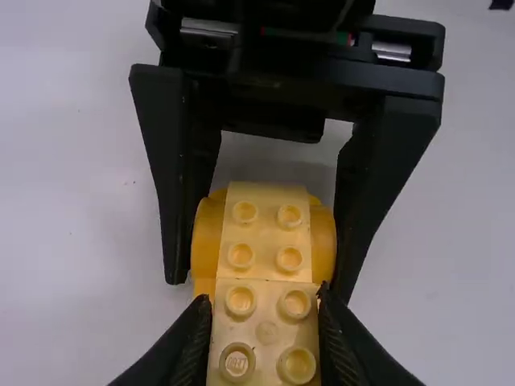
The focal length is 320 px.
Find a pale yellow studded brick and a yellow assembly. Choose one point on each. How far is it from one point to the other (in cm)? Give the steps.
Pale yellow studded brick: at (265, 326), depth ~ 9.1 cm
Yellow assembly: at (321, 241), depth ~ 11.0 cm
Gap in the image plane ~ 2.9 cm
Depth gap = 11.0 - 9.1 = 1.9 cm
Distance = sqrt(gap in the image plane**2 + depth gap**2) = sqrt(2.9**2 + 1.9**2) = 3.5 cm
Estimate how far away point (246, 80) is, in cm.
9.7
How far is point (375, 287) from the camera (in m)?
0.14
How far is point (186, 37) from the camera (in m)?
0.10
